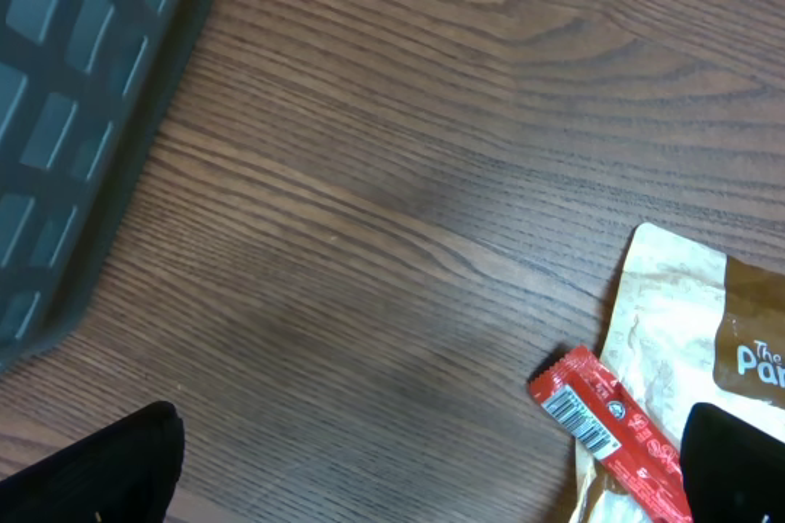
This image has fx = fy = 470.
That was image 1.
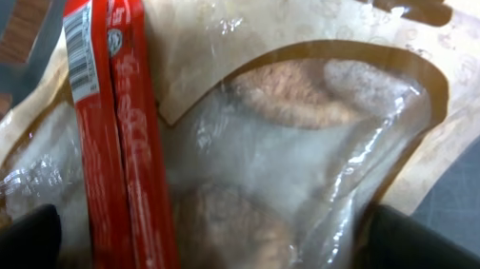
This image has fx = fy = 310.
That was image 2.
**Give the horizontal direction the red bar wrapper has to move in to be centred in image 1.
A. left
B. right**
A. left

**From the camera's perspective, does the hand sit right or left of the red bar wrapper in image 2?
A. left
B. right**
B. right

